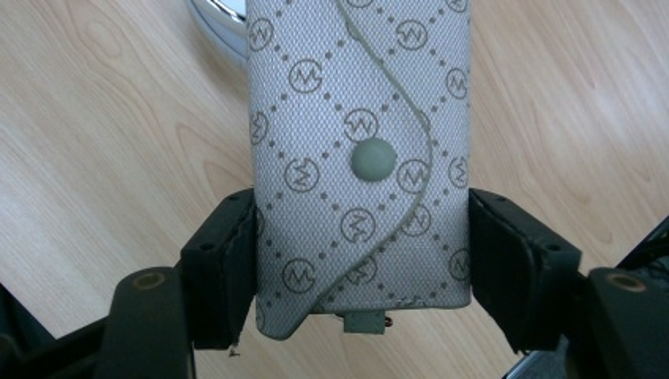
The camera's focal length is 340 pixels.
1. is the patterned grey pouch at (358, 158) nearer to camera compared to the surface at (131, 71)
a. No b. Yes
b
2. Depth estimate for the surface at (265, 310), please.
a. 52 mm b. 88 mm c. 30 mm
b
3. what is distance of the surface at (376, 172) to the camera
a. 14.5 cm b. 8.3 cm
b
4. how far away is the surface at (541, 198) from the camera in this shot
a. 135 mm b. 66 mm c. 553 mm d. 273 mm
d
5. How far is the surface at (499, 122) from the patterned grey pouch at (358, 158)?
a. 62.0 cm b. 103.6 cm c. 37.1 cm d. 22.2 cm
d
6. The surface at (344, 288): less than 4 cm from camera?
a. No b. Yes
a
